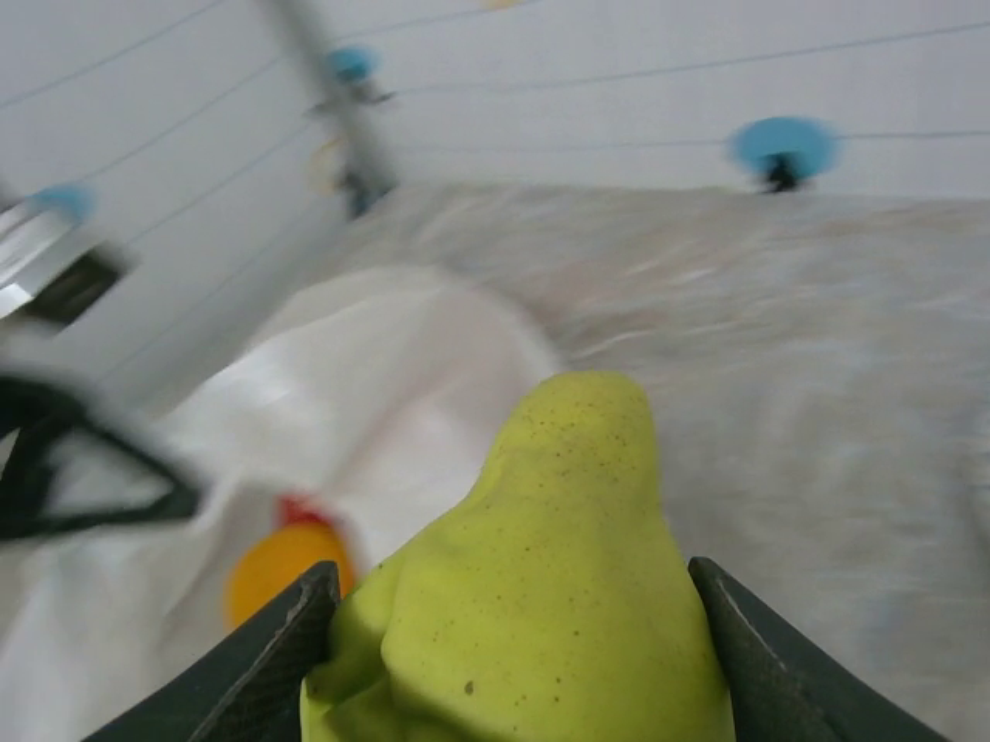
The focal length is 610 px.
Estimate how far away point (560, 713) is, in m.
0.066
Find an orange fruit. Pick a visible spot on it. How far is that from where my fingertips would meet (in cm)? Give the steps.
Where the fingertips would meet: pixel (513, 592), depth ≈ 9.5 cm
Orange fruit: pixel (269, 568), depth ≈ 33.1 cm
Ahead = object depth - fingertip depth = 33.1 - 9.5 = 23.6 cm
Right of the fingertips ≈ -12.9 cm
Down from the fingertips ≈ 7.3 cm
Distance = √(ahead² + right² + down²) = √(23.6² + (-12.9)² + 7.3²) = 27.9 cm
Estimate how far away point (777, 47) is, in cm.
47.5
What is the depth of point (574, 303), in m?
0.523
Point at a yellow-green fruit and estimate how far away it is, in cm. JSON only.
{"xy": [537, 617], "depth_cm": 7.2}
